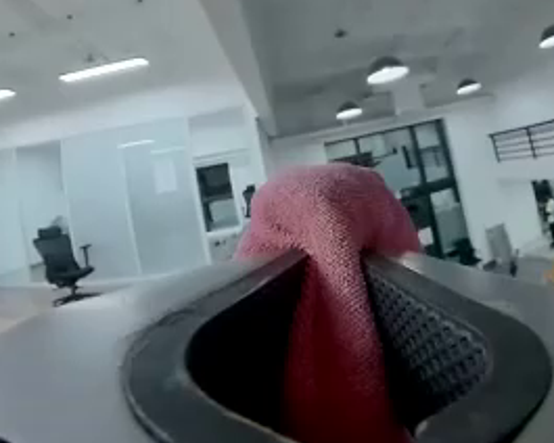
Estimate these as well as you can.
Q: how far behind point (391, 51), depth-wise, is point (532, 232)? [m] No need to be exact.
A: 2.4 m.
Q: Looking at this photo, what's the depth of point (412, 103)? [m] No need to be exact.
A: 5.8 m.
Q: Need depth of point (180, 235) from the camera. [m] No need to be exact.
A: 4.9 m.
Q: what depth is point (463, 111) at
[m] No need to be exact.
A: 7.5 m.
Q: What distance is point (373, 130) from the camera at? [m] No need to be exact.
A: 7.6 m.
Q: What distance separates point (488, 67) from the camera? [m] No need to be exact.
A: 6.3 m.
